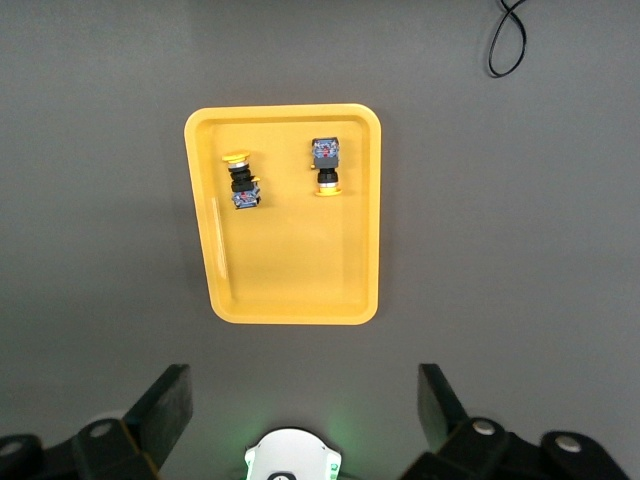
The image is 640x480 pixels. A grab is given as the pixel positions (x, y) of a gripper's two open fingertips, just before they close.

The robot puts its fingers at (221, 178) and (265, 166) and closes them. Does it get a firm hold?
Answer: Yes

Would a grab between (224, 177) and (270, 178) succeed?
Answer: Yes

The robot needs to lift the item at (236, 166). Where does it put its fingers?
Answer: [[225, 153], [264, 202]]

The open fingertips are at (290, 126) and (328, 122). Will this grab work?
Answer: No

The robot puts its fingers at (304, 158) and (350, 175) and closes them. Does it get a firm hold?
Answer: Yes

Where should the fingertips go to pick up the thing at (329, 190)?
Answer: [[308, 166], [345, 163]]

